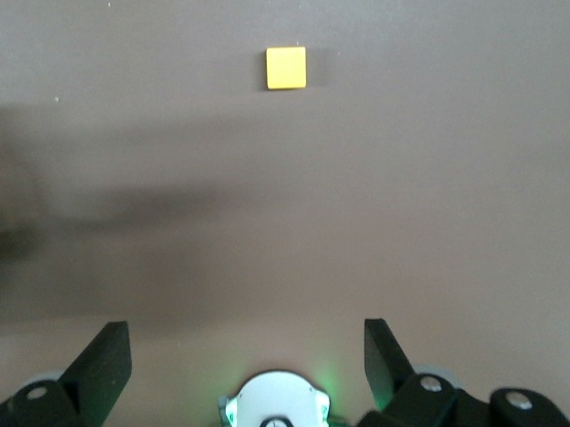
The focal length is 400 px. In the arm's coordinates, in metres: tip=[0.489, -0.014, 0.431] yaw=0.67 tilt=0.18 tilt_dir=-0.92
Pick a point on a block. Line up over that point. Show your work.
Block: at (286, 67)
Going straight down, the gripper lands at: (263, 135)
Error right in the image ≈ 0.031 m
Error up in the image ≈ 0.095 m
Image right, in the arm's axes = (cos(yaw), sin(yaw)) = (cos(0.67), sin(0.67)) = (0.784, 0.621)
Image up, in the arm's axes = (-sin(yaw), cos(yaw)) = (-0.621, 0.784)
Move = error right × image right + error up × image up = 0.031 × (0.784, 0.621) + 0.095 × (-0.621, 0.784) = (-0.035, 0.094) m
Goal = tip + move = (0.489, -0.014) + (-0.035, 0.094) = (0.454, 0.080) m
Distance to move = √((-0.035)² + 0.094²) = 0.100 m
Lined up already (within 0.02 m)? 0.100 ≥ 0.02, so no
